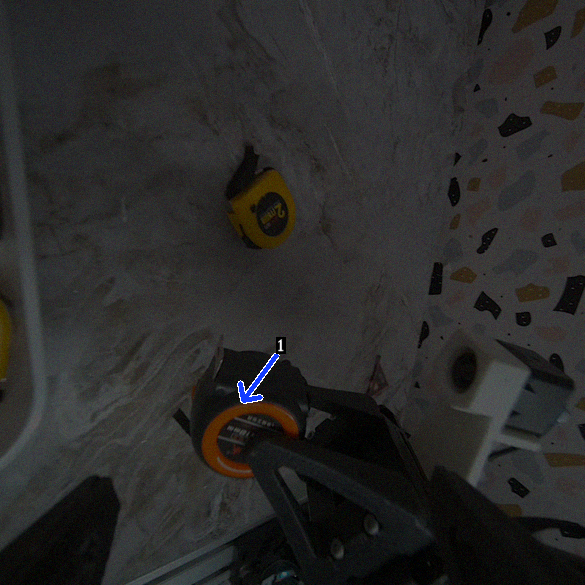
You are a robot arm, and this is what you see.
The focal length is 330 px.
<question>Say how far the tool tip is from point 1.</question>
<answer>~0.05 meters</answer>
